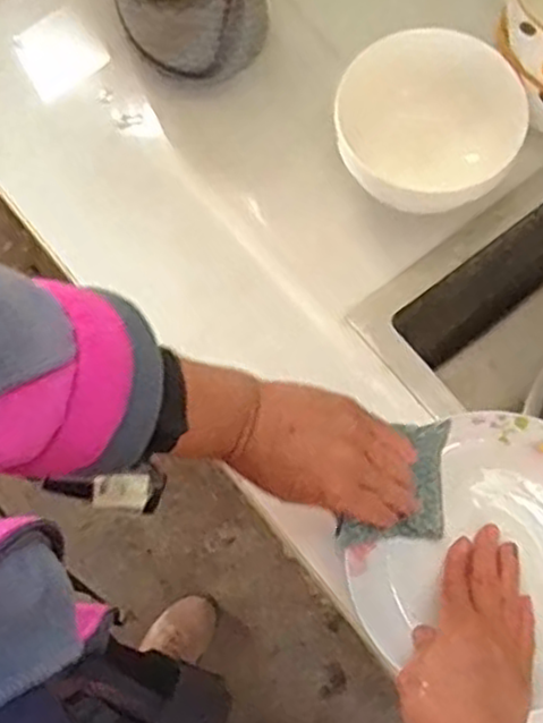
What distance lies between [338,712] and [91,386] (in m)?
1.002

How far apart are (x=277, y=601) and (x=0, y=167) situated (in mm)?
831

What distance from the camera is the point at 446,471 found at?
54.9 centimetres

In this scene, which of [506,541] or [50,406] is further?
[506,541]

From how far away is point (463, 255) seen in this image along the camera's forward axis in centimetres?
63.3

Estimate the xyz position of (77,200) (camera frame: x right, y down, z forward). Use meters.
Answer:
(-0.157, -0.127, 0.681)

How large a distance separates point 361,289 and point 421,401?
10.1 cm

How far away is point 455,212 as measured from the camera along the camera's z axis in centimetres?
64.5

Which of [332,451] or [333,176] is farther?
[333,176]

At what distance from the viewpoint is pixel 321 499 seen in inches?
19.28

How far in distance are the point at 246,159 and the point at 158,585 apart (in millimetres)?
810

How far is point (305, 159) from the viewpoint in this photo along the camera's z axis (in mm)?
664

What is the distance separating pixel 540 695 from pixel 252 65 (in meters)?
0.540

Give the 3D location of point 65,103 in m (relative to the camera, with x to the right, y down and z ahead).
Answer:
(-0.171, -0.211, 0.711)

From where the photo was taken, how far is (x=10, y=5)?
0.751 metres

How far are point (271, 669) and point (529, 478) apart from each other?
2.701ft

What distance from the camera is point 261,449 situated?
47.9 centimetres

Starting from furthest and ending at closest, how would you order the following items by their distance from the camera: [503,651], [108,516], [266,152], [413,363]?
[108,516] > [266,152] > [413,363] > [503,651]

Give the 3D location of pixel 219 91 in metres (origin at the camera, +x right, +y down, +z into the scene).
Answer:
(-0.042, -0.220, 0.700)

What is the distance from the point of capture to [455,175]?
626 mm

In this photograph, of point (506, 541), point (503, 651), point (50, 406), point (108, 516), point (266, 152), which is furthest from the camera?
point (108, 516)

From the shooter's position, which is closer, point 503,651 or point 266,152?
point 503,651

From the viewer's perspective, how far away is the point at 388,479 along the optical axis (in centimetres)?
52.3
